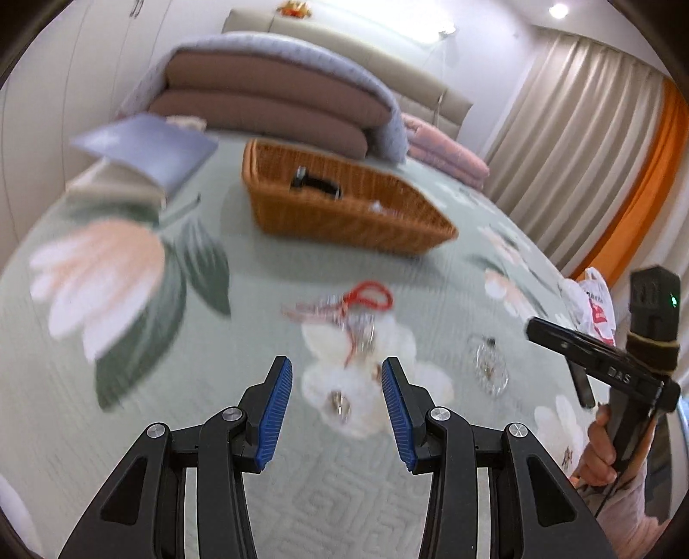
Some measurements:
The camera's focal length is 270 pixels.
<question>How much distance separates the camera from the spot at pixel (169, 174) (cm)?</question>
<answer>26.3 centimetres</answer>
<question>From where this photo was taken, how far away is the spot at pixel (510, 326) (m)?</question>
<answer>0.347 metres</answer>
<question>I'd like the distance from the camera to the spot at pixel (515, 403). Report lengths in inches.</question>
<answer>9.2 inches</answer>
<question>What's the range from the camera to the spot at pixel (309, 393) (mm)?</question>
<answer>171 millimetres</answer>
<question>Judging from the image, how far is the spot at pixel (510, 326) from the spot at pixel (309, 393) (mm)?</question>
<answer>333 millimetres</answer>
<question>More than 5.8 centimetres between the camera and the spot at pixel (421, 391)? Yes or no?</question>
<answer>Yes</answer>
